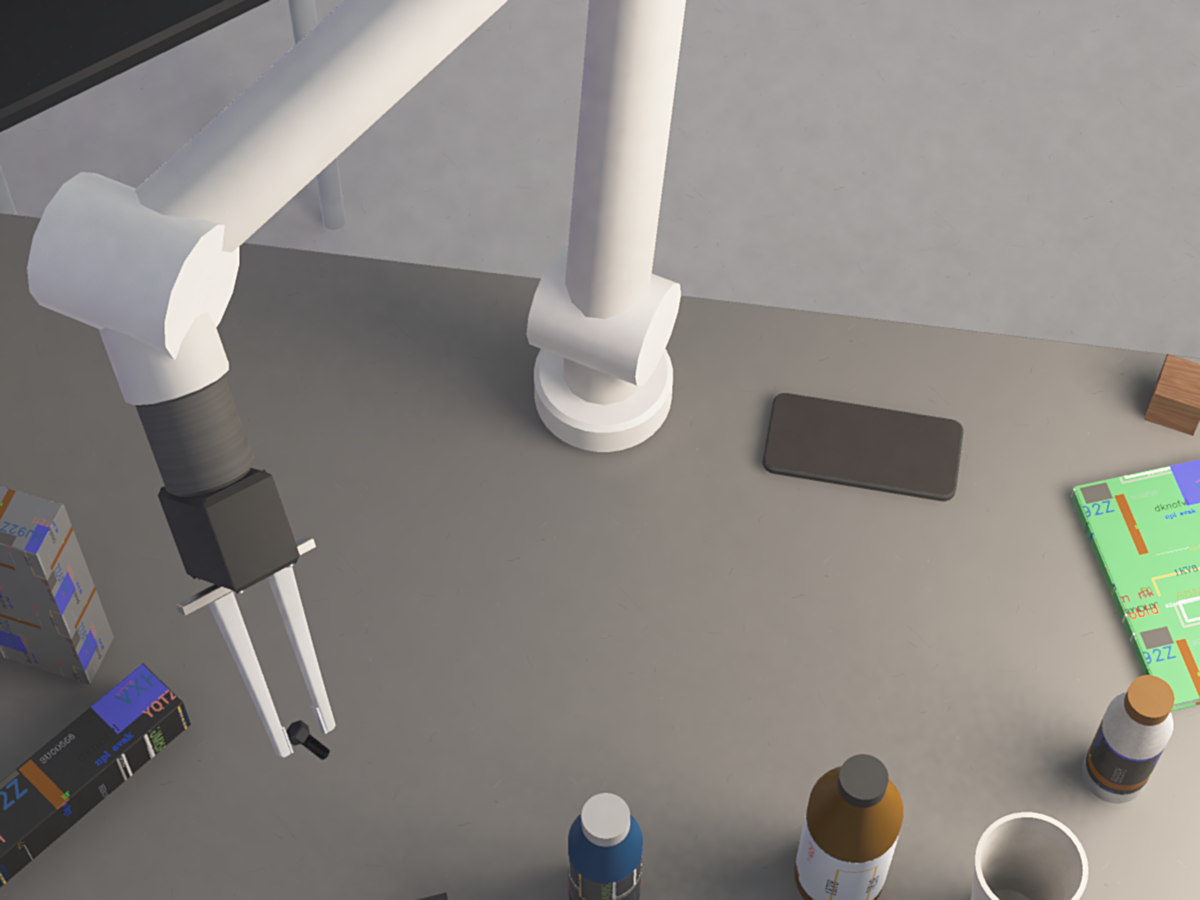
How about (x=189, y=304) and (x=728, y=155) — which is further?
(x=728, y=155)

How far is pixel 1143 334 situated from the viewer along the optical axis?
276.1 cm

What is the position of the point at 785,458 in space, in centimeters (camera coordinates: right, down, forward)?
(13.7, 0.6, 171.7)

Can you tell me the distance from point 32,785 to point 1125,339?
160.9cm

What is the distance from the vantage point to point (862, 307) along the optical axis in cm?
277.9

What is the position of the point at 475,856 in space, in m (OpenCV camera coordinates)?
(-0.084, 0.273, 1.562)

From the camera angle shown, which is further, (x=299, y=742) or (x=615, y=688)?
(x=615, y=688)

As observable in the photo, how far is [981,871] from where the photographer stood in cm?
145.0

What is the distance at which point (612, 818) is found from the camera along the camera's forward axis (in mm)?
1437

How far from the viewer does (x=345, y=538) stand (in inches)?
66.50

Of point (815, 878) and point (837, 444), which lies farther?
point (837, 444)

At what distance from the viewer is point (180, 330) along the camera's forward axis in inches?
49.26

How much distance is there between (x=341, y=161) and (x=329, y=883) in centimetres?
149.3

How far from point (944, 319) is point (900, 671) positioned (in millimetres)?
1193

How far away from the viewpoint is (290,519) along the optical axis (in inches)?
66.81

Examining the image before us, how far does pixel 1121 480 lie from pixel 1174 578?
8.6cm

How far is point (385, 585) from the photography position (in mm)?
1669
